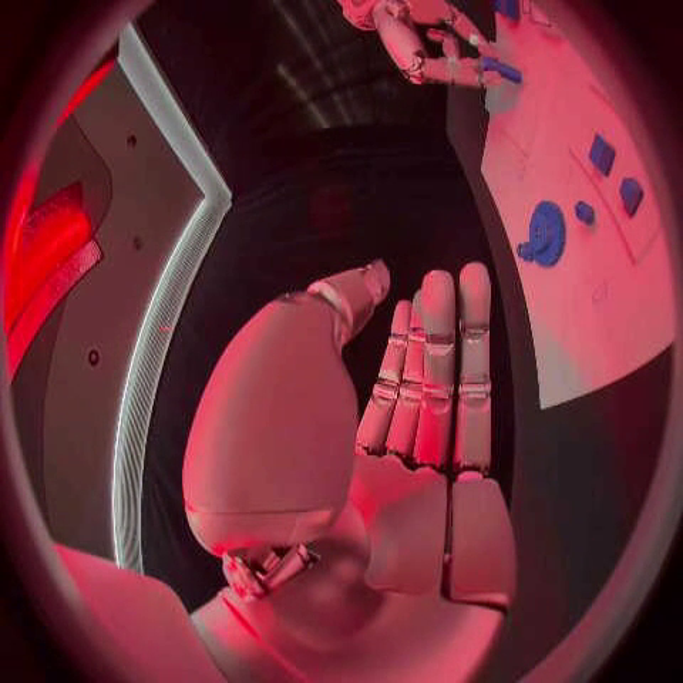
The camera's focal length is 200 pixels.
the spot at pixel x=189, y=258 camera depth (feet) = 3.7
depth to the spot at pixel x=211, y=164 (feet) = 4.3
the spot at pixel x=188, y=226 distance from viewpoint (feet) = 3.7
